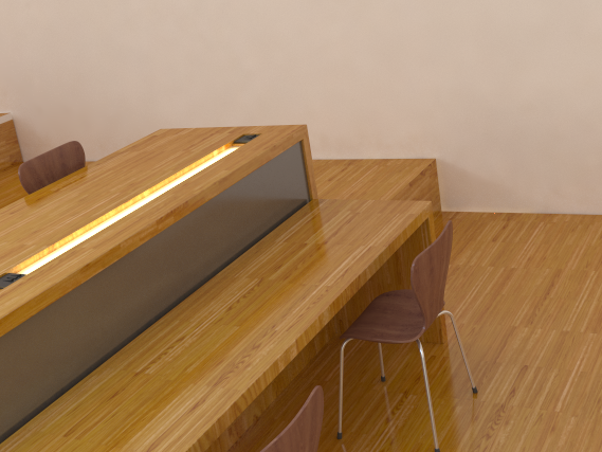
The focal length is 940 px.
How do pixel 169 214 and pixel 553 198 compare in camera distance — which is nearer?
pixel 169 214

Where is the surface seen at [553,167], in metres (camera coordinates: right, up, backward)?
(1.31, 0.31, -4.99)

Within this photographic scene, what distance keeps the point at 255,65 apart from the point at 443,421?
9.36 feet

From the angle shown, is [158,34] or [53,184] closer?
[53,184]

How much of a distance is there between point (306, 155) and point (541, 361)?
4.02ft

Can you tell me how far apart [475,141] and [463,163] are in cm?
15

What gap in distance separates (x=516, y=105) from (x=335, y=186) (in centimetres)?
103

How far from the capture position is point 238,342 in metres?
2.80

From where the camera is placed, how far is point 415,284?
3000 millimetres

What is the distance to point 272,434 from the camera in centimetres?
343

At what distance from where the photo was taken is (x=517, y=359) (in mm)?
3694

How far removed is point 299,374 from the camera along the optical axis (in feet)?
12.5

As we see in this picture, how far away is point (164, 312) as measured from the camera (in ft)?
10.1

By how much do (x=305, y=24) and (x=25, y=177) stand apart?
2220mm

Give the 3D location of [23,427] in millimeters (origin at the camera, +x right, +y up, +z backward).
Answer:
(-748, -543, -2505)

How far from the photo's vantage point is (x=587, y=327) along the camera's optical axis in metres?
3.85

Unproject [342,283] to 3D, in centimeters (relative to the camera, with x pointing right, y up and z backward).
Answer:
(13, -19, -310)

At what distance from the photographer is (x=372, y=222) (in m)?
3.59

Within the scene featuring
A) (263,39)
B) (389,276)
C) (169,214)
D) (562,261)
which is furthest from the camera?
(263,39)

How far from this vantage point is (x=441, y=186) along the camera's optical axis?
5313 millimetres

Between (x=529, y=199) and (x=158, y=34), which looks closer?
(x=529, y=199)

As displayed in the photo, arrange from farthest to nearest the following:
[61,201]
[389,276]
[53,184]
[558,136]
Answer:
1. [558,136]
2. [389,276]
3. [53,184]
4. [61,201]

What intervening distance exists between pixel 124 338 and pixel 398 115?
109 inches
